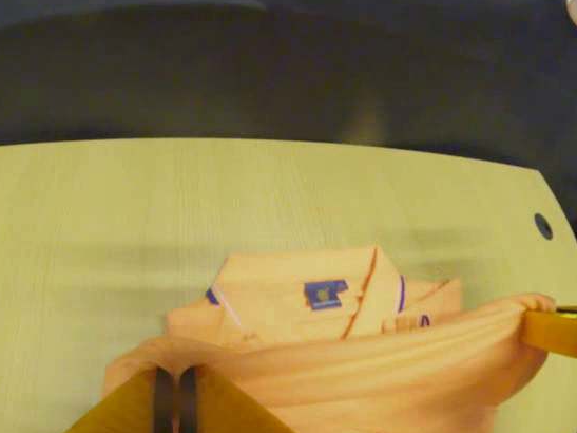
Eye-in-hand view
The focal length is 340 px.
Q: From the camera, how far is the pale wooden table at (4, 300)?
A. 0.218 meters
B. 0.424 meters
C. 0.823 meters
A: A. 0.218 meters
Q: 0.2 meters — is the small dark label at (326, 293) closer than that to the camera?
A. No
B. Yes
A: A. No
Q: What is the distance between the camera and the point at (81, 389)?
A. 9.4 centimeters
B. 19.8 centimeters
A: B. 19.8 centimeters
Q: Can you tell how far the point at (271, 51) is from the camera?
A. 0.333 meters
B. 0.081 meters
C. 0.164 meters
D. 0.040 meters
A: A. 0.333 meters
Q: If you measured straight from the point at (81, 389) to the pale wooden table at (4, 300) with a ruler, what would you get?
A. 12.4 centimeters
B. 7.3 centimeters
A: A. 12.4 centimeters
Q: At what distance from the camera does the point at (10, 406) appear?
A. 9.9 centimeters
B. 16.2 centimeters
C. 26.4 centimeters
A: B. 16.2 centimeters
